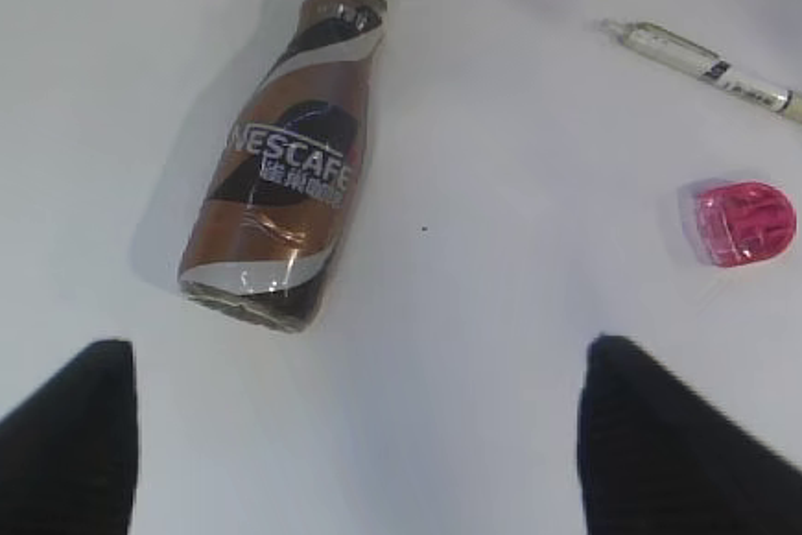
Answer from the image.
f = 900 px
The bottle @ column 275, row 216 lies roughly 22.5 centimeters from the fingertips.
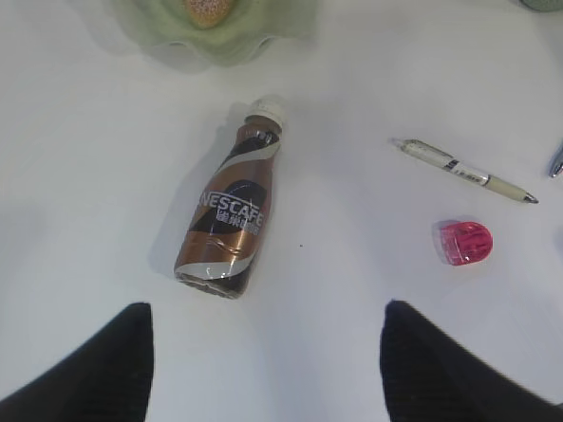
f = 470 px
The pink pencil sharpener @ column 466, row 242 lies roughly 34.8 centimeters from the fingertips.
